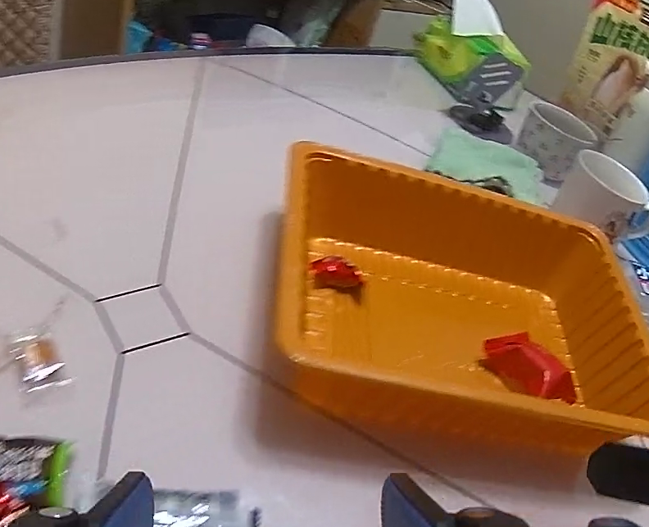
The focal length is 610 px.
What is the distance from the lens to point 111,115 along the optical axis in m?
0.53

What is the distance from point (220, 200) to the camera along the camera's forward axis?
47.7cm

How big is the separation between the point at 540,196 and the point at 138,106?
40.7 cm

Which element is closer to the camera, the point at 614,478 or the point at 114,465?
the point at 614,478

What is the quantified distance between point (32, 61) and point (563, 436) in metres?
1.14

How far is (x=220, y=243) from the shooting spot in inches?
17.26

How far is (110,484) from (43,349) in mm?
87

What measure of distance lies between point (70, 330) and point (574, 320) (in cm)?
37.5

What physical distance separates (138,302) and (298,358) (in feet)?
0.45

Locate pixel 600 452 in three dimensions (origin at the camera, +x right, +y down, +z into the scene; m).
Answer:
(0.106, 0.068, 0.207)

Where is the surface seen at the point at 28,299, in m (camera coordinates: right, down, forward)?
(-0.183, 0.019, 0.348)

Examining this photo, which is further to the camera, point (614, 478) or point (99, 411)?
point (99, 411)

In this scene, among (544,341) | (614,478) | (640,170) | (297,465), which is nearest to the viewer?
(614,478)

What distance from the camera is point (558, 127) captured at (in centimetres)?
69.3

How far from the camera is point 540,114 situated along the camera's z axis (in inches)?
27.14

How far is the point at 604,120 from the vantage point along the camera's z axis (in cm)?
75.0

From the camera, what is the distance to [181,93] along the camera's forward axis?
596 mm

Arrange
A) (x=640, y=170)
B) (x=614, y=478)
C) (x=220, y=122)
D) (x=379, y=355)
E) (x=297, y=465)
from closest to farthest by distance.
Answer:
(x=614, y=478) < (x=297, y=465) < (x=379, y=355) < (x=220, y=122) < (x=640, y=170)

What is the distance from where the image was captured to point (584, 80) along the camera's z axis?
0.74 m

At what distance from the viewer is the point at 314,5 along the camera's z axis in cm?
139.1

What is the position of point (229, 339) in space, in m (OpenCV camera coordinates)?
(-0.059, 0.047, 0.372)

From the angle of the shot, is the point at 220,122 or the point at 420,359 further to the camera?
the point at 220,122

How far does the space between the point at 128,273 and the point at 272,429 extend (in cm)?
14.5
